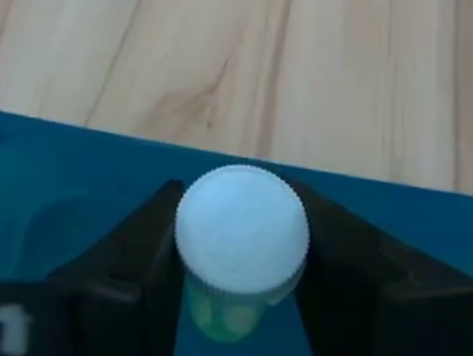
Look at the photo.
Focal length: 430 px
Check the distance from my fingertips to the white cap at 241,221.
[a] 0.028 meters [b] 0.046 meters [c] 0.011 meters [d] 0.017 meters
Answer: a
